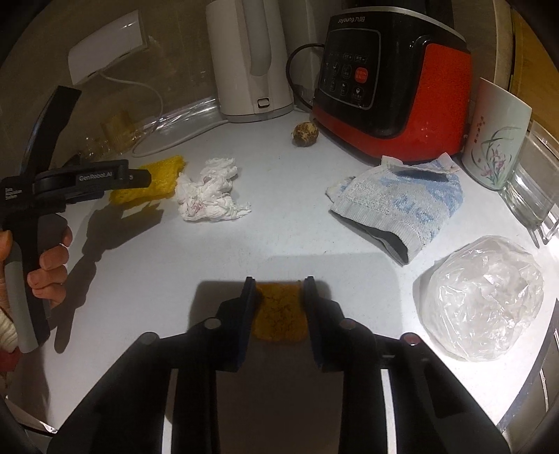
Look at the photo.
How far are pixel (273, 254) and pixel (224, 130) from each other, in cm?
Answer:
roughly 28.1 centimetres
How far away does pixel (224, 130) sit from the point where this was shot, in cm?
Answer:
roughly 34.4 centimetres
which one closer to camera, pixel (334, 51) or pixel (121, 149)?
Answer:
pixel (334, 51)
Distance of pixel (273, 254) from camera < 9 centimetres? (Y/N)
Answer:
N
